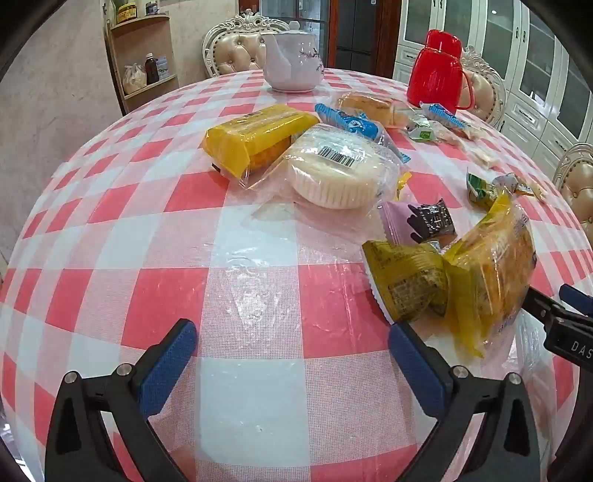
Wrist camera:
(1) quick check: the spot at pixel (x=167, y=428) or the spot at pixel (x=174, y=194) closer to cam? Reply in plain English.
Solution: The spot at pixel (x=167, y=428) is closer to the camera.
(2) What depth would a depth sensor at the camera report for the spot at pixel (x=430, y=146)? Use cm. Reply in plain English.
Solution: The depth is 25.3 centimeters.
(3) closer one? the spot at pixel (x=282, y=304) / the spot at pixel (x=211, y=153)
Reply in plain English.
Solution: Should be the spot at pixel (x=282, y=304).
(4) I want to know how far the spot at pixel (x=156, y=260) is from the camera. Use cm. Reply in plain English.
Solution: Depth: 13.8 centimeters.
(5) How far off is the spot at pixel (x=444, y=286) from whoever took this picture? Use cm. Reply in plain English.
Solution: Maybe 9.2 centimeters.
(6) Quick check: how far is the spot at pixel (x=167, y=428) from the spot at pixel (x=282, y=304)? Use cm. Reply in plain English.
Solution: The distance is about 9.4 centimeters.
